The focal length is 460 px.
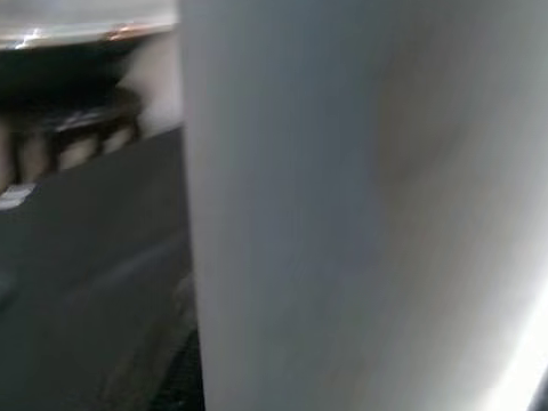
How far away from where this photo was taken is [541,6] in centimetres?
4.3

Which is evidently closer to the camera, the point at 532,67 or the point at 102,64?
the point at 532,67

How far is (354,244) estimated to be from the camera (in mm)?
53

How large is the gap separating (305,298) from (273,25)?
0.031 m

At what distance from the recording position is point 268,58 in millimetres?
47

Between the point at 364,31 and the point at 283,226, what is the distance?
0.023 m

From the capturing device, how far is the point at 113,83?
2.864ft

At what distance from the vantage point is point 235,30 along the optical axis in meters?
0.046

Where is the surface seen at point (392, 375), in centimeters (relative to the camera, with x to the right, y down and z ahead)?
(1.5, 2.2, 5.9)

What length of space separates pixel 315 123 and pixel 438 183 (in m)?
0.015

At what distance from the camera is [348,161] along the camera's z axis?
49 mm

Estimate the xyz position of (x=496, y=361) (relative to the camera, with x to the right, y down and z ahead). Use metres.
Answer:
(0.029, 0.020, 0.059)

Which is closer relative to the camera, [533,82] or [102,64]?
[533,82]

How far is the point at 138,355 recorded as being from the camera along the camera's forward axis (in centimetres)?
6.5

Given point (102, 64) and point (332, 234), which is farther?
point (102, 64)

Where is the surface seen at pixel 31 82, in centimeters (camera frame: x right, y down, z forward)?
(-43.1, -21.7, 83.1)

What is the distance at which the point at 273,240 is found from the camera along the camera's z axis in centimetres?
5.5

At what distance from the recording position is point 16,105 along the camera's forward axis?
2.777 feet
